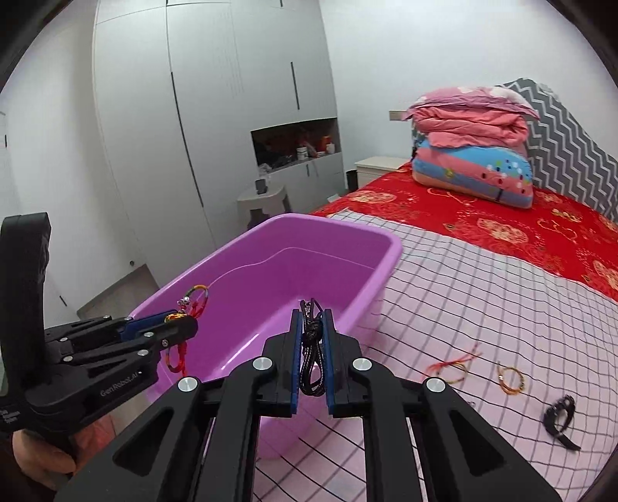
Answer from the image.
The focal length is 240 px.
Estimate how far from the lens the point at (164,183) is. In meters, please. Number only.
1.227

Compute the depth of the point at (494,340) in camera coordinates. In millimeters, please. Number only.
333

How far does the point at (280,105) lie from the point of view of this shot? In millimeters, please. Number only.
1583

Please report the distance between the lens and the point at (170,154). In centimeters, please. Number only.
118.0

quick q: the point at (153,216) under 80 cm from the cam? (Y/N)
N

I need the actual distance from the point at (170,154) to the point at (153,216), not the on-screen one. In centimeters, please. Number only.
40.8

